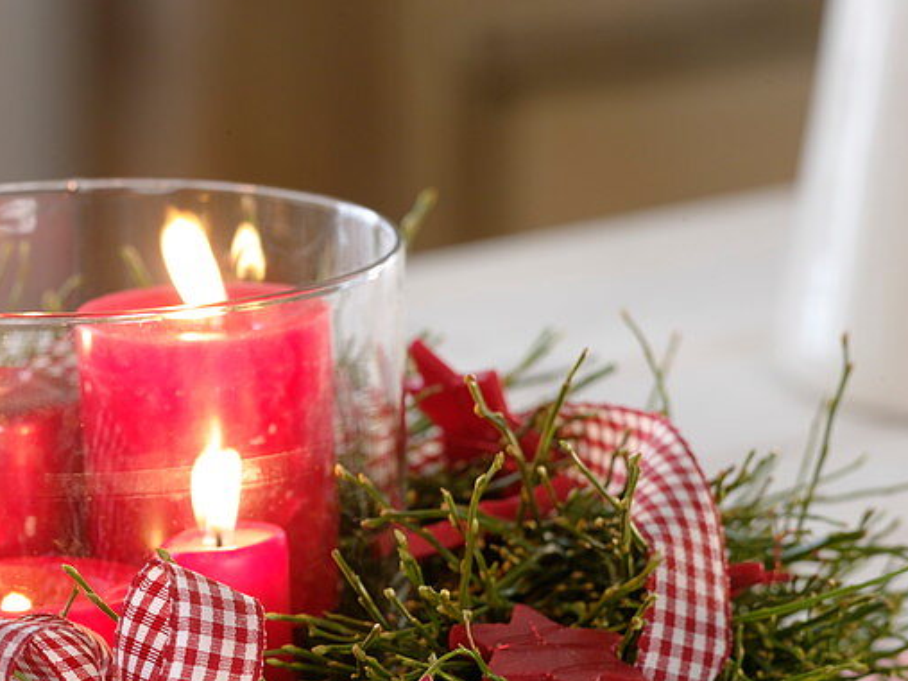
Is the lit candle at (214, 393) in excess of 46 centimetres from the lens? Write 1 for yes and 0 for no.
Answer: 1
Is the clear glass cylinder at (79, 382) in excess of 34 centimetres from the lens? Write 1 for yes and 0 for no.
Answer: 1
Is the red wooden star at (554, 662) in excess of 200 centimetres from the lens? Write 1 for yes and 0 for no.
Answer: 0
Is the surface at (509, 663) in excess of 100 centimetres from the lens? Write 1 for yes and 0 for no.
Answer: 0
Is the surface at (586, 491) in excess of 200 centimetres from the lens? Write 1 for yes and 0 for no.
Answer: 0
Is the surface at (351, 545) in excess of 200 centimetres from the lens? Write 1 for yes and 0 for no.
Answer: 0
